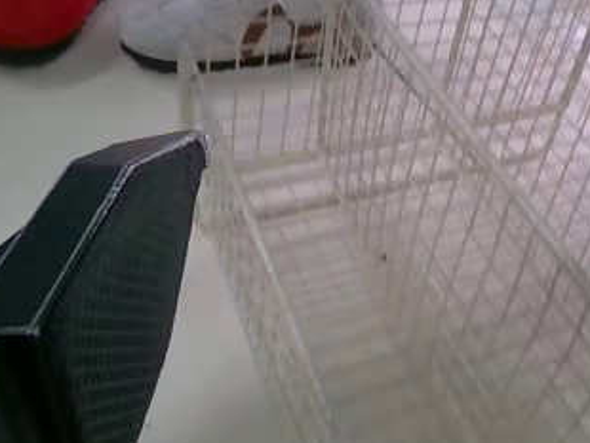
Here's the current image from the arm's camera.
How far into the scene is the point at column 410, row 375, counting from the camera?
0.315 m.
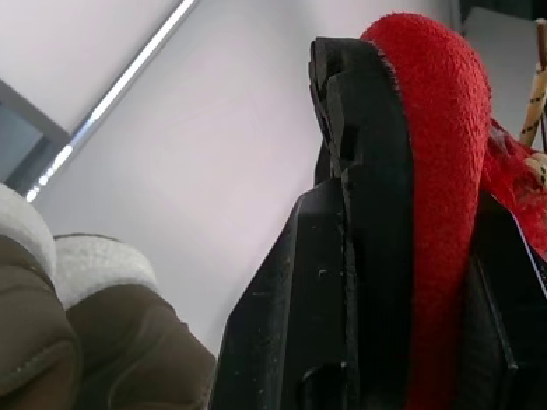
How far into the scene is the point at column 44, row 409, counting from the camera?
0.169 m.
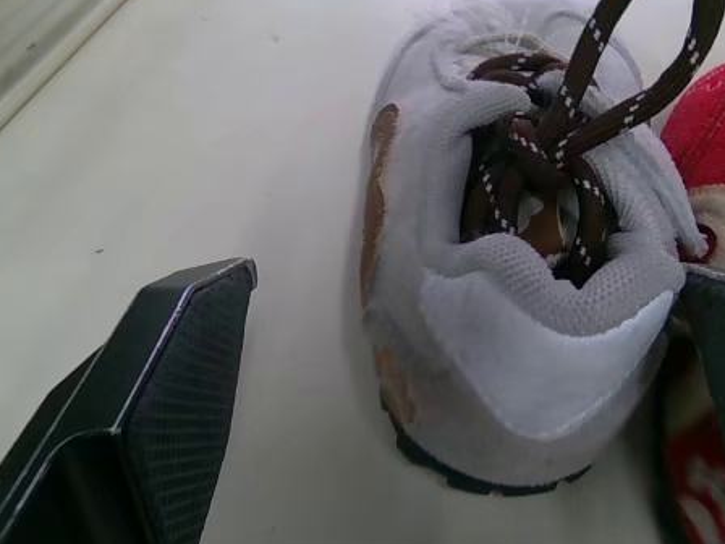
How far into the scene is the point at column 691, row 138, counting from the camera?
0.127 m.
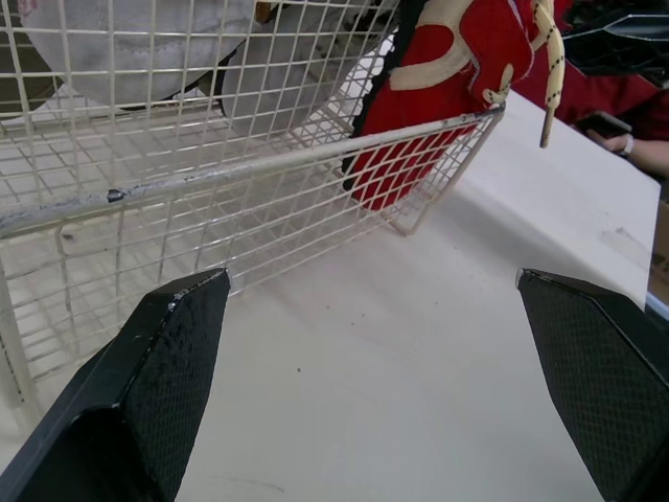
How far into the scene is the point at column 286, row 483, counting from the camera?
0.152 m.
